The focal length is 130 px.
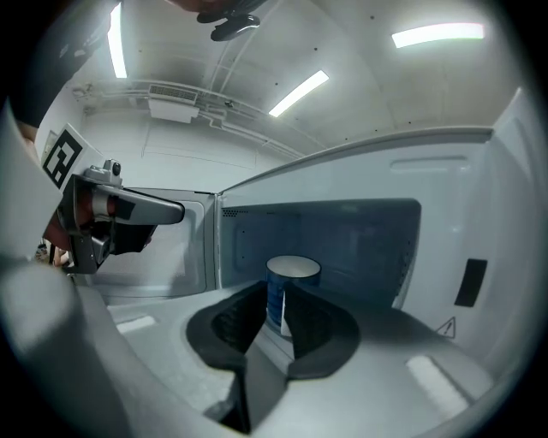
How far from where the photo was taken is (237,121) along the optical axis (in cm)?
259.0

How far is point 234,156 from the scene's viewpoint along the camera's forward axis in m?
3.02

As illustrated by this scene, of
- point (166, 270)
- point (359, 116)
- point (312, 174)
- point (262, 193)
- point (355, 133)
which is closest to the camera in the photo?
point (312, 174)

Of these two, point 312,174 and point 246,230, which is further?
point 246,230

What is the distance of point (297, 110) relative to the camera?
2.88m

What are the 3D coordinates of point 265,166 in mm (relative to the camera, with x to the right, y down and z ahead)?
(-255, -1501, 3554)

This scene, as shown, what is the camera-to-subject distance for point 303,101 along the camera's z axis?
2520 mm

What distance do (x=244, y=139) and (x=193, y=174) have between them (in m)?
1.62

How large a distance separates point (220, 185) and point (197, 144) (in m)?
1.13

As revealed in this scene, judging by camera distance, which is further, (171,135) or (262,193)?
(171,135)

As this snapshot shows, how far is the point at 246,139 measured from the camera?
10.306 feet

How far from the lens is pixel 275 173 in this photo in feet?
0.41

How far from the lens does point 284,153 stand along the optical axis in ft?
11.51

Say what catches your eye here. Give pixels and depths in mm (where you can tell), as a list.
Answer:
- control panel (467, 282)
- blue cup (276, 289)
- open microwave (359, 240)
- open door (166, 257): 218 mm

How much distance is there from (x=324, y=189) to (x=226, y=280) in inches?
11.50

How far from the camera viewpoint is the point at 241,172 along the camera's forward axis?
3171 millimetres

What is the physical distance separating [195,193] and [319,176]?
9.63 inches

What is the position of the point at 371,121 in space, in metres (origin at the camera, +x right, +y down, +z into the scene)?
(2.786, -2.826, 2.683)
